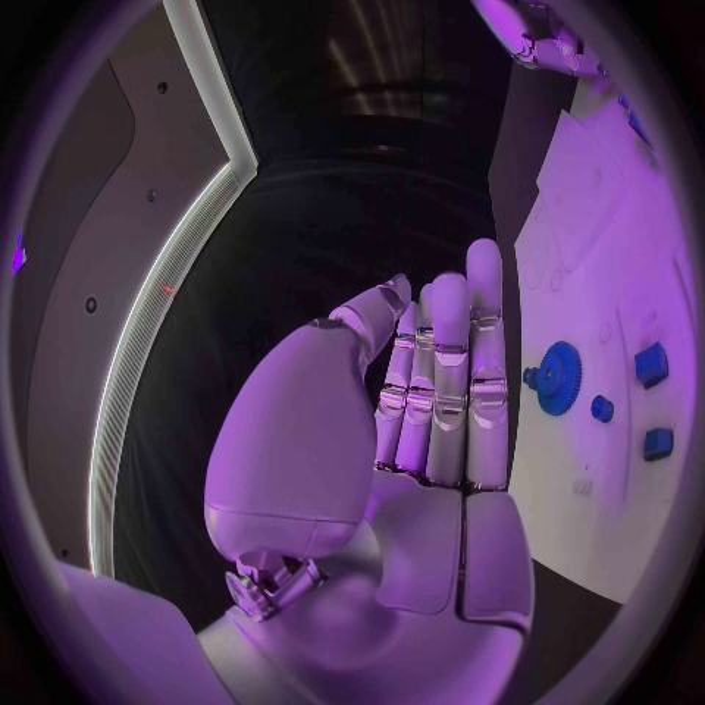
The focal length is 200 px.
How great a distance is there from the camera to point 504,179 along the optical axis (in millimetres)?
338

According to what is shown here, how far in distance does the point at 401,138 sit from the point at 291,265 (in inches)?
33.64

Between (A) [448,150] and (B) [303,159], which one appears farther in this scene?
(B) [303,159]

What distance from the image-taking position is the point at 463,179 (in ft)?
2.587

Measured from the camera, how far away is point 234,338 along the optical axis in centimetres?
77.7

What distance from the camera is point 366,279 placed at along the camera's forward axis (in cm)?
72.0

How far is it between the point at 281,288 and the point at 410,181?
76.7cm

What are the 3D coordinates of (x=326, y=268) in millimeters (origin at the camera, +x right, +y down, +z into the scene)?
(-114, -274, 777)

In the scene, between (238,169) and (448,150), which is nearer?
(448,150)

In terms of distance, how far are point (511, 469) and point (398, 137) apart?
128.6cm

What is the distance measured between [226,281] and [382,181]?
927 mm

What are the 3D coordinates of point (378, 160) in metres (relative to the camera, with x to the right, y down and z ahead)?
(0.139, -0.906, 0.965)

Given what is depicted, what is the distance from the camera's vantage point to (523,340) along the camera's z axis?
0.228m

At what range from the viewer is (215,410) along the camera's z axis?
2.271 ft

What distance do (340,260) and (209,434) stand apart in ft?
2.610

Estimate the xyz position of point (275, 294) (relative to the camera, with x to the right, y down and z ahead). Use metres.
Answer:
(-0.339, -0.197, 0.797)

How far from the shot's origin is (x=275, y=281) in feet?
2.695

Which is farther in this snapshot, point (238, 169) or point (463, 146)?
point (238, 169)

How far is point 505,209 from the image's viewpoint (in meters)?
0.329

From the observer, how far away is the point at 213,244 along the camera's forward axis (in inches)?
43.09

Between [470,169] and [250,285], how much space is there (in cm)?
126.4
